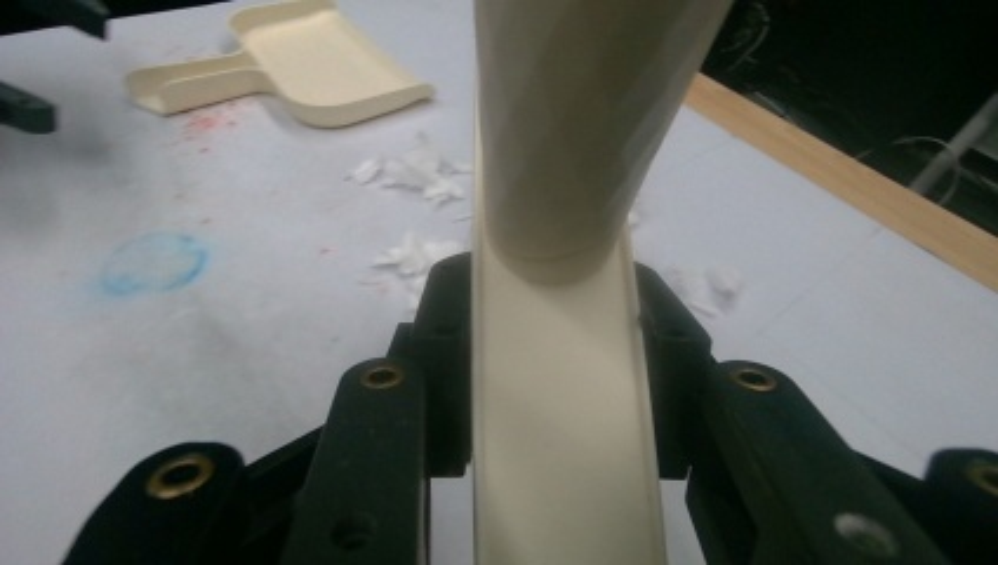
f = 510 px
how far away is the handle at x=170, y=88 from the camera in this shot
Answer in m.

about 0.337 m

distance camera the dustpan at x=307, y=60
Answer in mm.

about 411 mm

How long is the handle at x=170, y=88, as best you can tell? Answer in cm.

about 8.8 cm

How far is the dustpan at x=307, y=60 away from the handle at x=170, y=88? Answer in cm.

about 11.0 cm

